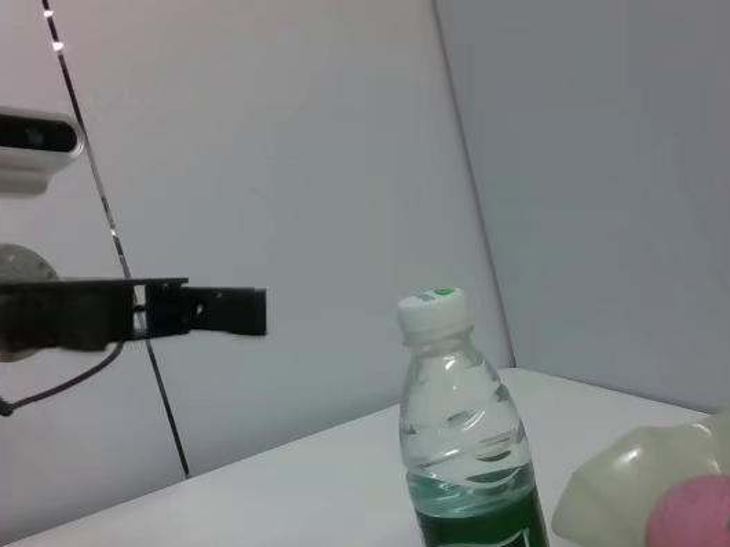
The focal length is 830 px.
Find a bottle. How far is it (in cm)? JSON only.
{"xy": [462, 430], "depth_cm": 37.6}
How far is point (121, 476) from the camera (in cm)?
78.1
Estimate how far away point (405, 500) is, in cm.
61.2
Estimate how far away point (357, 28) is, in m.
0.813
